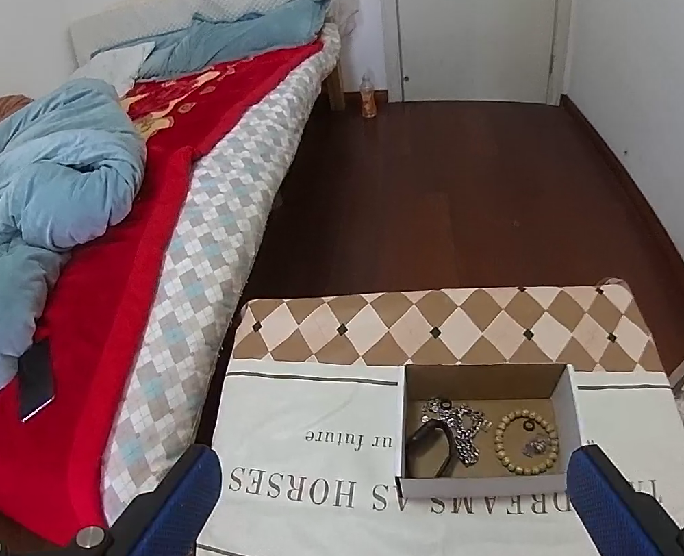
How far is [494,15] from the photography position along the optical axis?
66.58 inches

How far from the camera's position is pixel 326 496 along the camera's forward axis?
0.395 m

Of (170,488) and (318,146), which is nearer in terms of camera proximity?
(170,488)

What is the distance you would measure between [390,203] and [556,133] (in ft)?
3.285

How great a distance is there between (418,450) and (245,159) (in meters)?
0.722

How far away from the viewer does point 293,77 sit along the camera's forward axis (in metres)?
1.259

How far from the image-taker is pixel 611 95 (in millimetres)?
1397

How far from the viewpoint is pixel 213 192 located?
2.616 feet

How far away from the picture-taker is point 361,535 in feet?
1.183

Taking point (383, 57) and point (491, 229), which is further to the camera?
point (383, 57)

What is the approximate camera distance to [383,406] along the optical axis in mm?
461

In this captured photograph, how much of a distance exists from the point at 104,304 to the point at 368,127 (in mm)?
1642

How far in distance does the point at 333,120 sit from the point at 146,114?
39.89 inches

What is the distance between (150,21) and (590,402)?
7.889ft

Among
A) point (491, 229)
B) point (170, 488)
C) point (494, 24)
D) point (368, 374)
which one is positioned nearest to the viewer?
point (170, 488)

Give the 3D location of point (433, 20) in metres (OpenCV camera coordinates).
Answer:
(0.406, -1.294, 1.769)

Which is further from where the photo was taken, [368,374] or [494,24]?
[494,24]

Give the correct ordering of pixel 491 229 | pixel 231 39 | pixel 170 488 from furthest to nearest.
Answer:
pixel 231 39
pixel 491 229
pixel 170 488

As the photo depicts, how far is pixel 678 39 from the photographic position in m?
0.838

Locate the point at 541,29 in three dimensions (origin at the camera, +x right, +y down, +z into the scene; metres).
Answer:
(0.950, -1.303, 1.686)

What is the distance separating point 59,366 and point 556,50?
2.346 meters

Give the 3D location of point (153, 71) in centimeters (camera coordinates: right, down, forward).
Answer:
(-89.5, -97.4, 165.5)

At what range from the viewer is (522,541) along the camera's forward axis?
32.4 centimetres
